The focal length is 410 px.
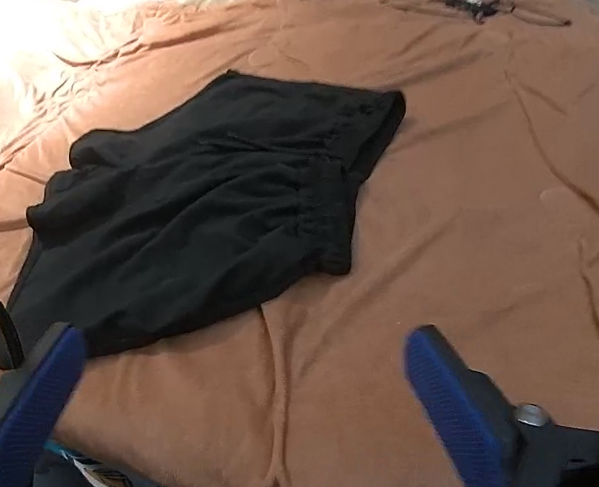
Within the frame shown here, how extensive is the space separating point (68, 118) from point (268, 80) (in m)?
0.393

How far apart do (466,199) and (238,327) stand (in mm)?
246

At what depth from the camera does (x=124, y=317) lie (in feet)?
1.051

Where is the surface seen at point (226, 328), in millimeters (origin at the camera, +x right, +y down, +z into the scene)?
(-56, 67, 324)

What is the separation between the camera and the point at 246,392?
28.7 cm

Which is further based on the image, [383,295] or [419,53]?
[419,53]

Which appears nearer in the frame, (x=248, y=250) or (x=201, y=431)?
(x=201, y=431)

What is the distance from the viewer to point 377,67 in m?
0.608

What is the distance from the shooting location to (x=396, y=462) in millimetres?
238

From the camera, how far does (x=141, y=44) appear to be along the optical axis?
843 mm

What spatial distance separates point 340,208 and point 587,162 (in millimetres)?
303

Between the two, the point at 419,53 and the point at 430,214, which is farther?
the point at 419,53

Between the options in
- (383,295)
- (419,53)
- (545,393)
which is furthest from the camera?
(419,53)

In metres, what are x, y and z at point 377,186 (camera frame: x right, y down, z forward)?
(0.078, -0.056, 0.417)

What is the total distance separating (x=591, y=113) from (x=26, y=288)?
2.354 feet

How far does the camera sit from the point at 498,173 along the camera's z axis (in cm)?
41.4

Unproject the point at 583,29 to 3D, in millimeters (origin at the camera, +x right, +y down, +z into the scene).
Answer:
(568, -390, 603)

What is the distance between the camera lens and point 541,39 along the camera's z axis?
599 millimetres

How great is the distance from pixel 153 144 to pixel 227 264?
0.787 feet

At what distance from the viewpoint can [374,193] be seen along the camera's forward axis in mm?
410

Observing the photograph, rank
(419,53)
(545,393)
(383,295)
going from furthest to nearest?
(419,53) → (383,295) → (545,393)

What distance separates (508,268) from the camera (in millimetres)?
330

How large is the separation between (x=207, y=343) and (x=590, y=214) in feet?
1.237
